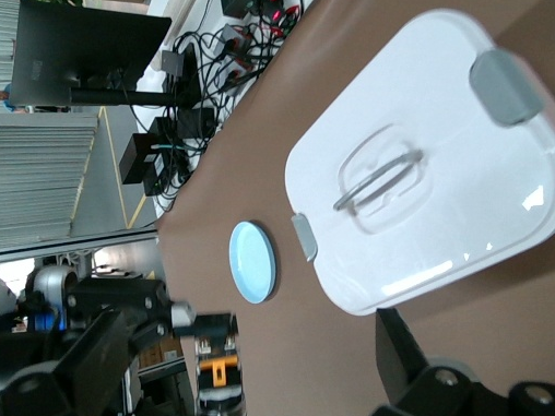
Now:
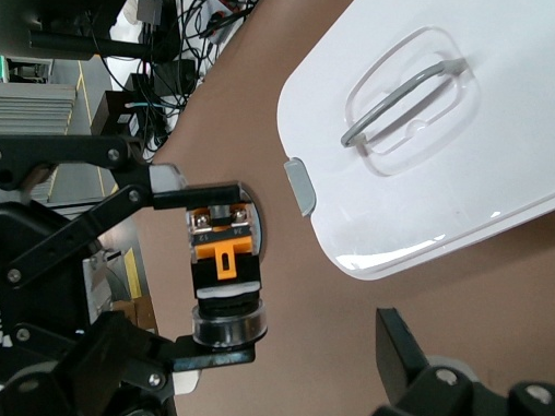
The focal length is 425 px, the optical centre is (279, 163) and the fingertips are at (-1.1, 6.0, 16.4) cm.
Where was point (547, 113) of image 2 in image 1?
[477, 197]
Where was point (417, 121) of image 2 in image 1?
[391, 193]
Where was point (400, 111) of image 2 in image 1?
[378, 185]
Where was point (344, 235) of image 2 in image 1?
[340, 278]
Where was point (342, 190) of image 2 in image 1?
[337, 242]
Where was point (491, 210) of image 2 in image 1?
[443, 265]
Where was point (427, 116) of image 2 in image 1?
[397, 190]
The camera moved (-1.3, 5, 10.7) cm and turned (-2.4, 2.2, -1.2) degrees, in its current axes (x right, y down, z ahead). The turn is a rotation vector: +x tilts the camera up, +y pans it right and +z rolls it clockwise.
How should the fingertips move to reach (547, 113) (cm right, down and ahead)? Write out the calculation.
In image 1: (477, 197)
Lens distortion: small
Without the rotation = (477, 197) rotated by (2.4, -2.2, 1.2) degrees = (456, 183)
Parallax in x = 456 - 547 = -91 px
Pixels from centre = 456 - 279 = 177 px
Depth = (focal length * move right - pixels from centre * move ahead) / parallax = (425 * (-1.3) - 177 * 10.7) / (-91) = (-552.5 - 1893.9) / (-91) = -2446.4 / (-91) = 26.9 cm
Right of the camera ~ 17.3 cm
Down from the camera ~ -3.2 cm
Offset = (right, down, depth) - fingertips = (17.3, -3.2, 26.9) - (-1.1, 6.0, 16.4) = (18.4, -9.2, 10.5) cm
Between the fingers? no
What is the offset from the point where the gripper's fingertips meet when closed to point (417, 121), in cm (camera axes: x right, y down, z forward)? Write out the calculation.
In image 1: (391, 193)
Lens distortion: small
Without the rotation = (391, 193) rotated by (2.4, -2.2, 1.2) degrees = (373, 177)
Parallax in y = 177 - 121 = 56 px
Pixels from centre = 177 - 163 = 14 px
Depth = (focal length * move down - pixels from centre * move ahead) / parallax = (425 * 5 - 14 * 10.7) / 56 = (2125 - 149.8) / 56 = 1975.2 / 56 = 35.3 cm
Right of the camera ~ 11.6 cm
Down from the camera ~ -3.5 cm
Offset = (right, down, depth) - fingertips = (11.6, -3.5, 35.3) - (-1.1, 6.0, 16.4) = (12.7, -9.5, 18.9) cm
Between the fingers? no
